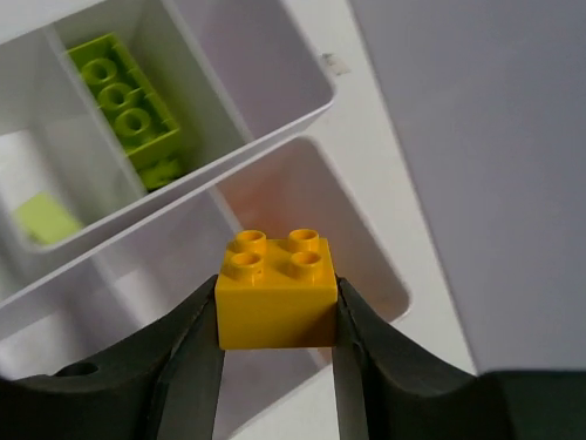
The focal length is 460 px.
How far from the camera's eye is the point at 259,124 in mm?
281

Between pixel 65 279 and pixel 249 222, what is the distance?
0.105 metres

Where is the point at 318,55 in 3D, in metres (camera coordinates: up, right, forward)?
(0.082, 0.013, 0.232)

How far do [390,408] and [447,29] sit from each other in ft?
1.359

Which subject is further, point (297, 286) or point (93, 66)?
point (93, 66)

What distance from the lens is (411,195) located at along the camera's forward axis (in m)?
0.436

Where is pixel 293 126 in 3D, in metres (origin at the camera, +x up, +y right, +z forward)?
(0.045, 0.000, 0.223)

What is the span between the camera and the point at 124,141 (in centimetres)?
22.2

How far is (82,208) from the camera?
27.1cm

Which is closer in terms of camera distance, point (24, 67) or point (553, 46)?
point (24, 67)

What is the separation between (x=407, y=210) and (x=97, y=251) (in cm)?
30.3

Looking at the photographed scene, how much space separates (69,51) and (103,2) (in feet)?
0.094

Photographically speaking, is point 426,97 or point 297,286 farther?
point 426,97

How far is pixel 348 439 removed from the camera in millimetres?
98

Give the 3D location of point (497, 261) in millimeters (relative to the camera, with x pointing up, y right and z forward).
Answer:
(-34, 171, 380)

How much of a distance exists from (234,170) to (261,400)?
101mm

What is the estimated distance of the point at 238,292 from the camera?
120 millimetres

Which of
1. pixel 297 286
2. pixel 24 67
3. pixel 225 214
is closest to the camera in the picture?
pixel 297 286

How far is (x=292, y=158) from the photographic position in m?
0.222

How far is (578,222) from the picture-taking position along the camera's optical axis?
1.065 ft

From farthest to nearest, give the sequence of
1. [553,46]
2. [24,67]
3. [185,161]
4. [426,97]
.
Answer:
1. [426,97]
2. [553,46]
3. [185,161]
4. [24,67]

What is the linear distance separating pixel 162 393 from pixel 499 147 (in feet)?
1.190

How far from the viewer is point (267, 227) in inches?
10.15
